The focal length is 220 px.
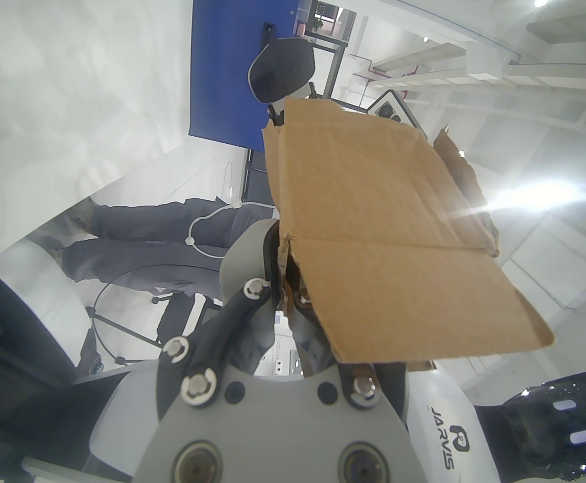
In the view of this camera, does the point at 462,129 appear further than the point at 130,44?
Yes

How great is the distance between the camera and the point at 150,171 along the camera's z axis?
1.47 m

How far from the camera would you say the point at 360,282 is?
0.245 feet

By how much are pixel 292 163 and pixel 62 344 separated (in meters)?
0.84

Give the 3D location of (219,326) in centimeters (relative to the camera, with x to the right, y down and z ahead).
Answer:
(-2.3, 3.0, 7.6)

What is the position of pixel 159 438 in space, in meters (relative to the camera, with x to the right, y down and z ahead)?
(-0.030, 0.048, 0.050)

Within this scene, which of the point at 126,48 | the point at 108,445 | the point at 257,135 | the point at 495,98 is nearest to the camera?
the point at 126,48

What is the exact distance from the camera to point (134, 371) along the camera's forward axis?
1.361ft

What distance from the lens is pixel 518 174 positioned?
3.44 metres

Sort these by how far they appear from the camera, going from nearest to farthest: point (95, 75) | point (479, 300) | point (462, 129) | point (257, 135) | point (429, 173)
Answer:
point (479, 300) < point (429, 173) < point (95, 75) < point (257, 135) < point (462, 129)

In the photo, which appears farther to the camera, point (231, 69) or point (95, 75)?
point (231, 69)

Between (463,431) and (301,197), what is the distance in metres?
0.41

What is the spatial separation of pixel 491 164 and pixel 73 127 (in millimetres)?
5670

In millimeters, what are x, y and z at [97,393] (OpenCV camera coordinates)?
(-394, 320, 428)

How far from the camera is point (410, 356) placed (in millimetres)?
63

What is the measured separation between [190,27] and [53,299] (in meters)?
0.72

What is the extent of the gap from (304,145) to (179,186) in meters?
2.10

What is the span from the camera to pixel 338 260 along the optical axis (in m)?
0.08

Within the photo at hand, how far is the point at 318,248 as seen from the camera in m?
0.08

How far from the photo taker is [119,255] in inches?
31.79

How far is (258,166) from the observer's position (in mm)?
4105

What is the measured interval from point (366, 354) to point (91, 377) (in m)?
0.78

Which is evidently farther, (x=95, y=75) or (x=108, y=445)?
(x=108, y=445)
